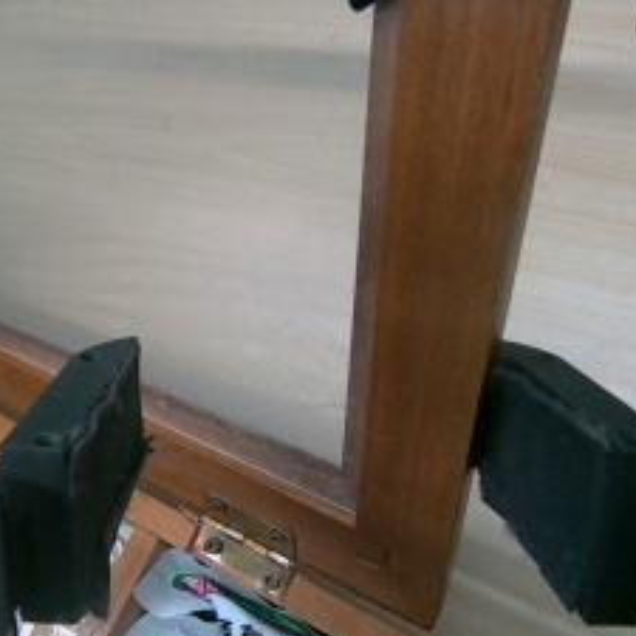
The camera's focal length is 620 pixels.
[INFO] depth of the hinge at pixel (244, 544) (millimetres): 138
